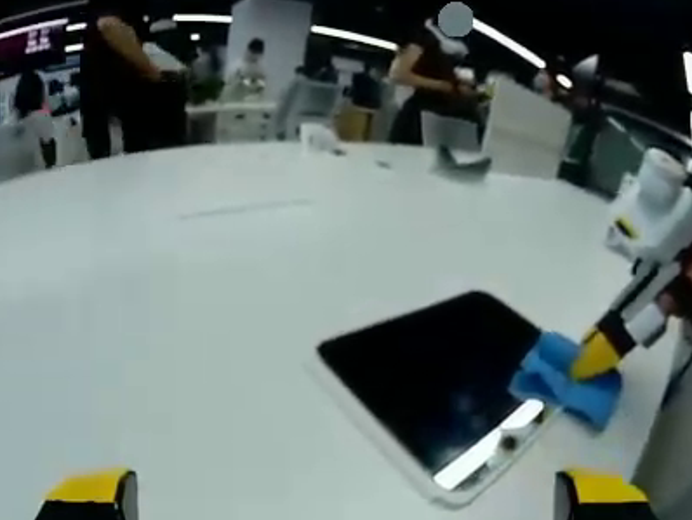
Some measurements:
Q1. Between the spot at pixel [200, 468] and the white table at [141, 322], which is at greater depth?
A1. the white table at [141, 322]

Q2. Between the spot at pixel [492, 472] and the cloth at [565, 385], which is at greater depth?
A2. the cloth at [565, 385]

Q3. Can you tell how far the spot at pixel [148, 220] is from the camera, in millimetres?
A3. 493 mm

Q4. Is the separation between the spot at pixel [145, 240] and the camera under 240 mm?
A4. no

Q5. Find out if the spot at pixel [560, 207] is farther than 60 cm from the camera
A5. yes

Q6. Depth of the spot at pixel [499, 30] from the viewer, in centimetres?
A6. 410.0 cm

